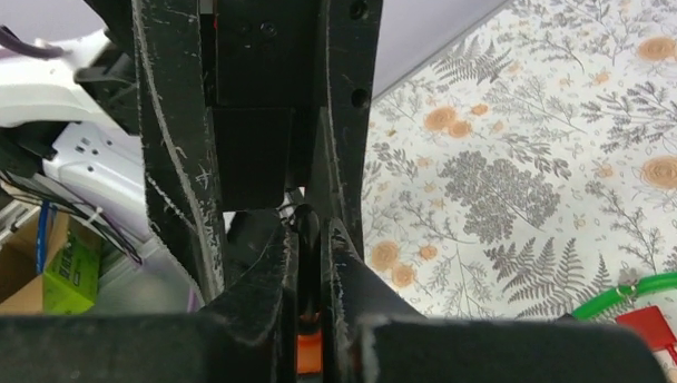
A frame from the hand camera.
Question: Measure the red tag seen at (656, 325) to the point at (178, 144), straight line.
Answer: ~0.408 metres

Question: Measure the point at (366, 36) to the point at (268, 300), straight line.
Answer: ~0.123 metres

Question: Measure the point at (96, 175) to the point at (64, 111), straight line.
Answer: ~0.120 metres

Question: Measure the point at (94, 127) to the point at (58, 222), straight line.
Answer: ~0.379 metres

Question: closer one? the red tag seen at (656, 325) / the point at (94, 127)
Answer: The red tag seen at (656, 325) is closer.

